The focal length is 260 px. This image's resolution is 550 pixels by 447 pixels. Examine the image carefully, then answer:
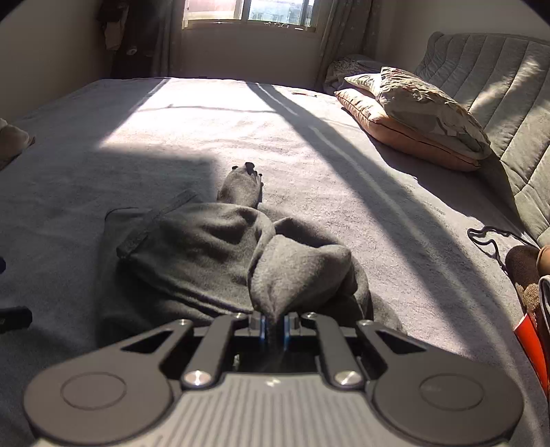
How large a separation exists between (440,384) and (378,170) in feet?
1.766

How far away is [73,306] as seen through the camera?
0.595 ft

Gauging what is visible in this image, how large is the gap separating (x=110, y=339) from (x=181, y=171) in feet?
1.017

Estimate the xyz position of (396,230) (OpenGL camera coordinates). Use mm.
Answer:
(180, 16, -348)

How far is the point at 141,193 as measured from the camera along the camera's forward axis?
1.100ft

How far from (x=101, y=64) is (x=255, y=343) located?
9.099ft

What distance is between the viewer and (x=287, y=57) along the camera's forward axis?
193.2cm

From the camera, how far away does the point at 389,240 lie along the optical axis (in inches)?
12.99

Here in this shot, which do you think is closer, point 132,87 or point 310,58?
point 132,87

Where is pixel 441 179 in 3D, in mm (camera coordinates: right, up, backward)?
(440, 164, -559)

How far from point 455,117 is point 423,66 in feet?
2.932

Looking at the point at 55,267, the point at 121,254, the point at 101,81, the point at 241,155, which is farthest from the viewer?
the point at 101,81

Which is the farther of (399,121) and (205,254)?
(399,121)

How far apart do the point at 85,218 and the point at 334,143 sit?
1.872ft

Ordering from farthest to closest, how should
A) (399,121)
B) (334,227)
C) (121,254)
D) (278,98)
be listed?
(278,98)
(399,121)
(334,227)
(121,254)

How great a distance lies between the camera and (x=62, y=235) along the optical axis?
24.5 centimetres

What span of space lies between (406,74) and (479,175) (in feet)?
1.350

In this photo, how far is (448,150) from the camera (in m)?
0.589

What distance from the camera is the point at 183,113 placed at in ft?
2.171

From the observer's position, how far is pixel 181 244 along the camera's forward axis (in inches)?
7.82

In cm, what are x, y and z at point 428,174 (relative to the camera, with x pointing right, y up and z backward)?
(40.3, 17.5, -56.5)

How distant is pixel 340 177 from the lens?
44.7cm

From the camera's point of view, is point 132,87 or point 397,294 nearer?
point 397,294
